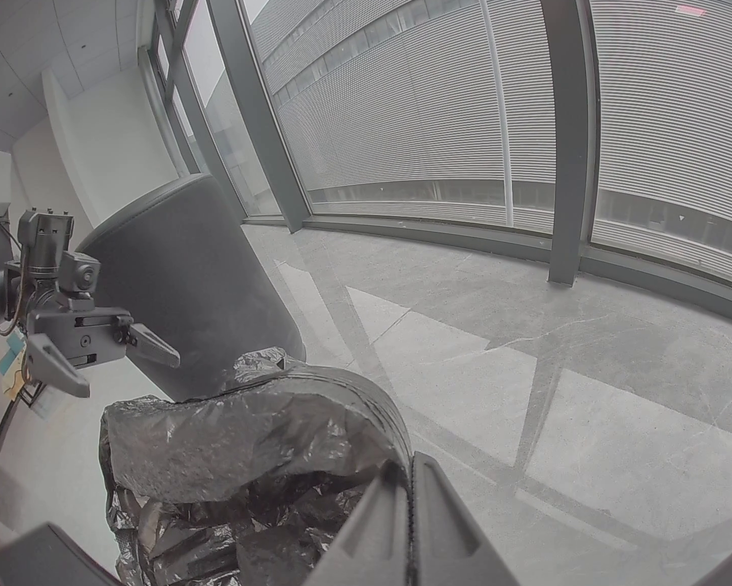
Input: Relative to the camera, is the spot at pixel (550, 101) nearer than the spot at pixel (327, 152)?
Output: Yep
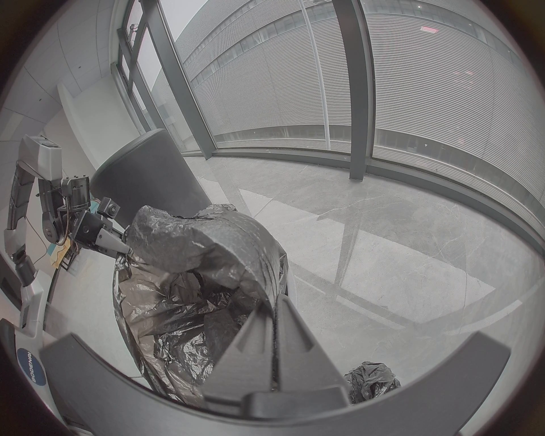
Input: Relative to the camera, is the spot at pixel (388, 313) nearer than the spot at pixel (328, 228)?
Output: Yep
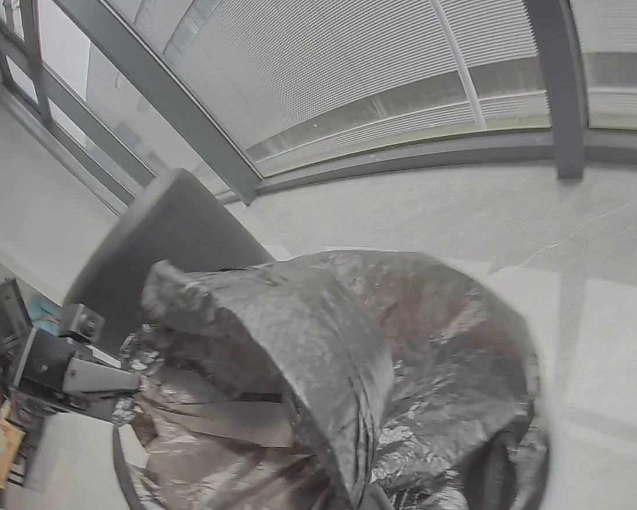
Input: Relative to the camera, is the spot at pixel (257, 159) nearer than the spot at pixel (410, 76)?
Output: Nope
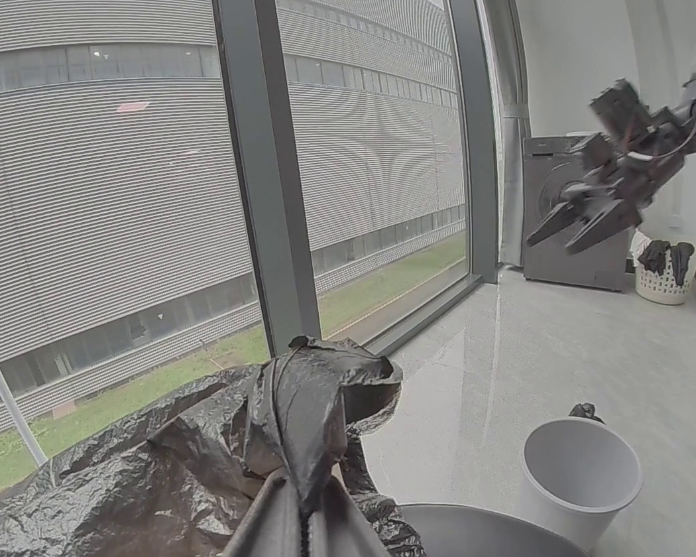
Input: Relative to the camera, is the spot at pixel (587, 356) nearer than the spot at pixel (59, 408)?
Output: Nope
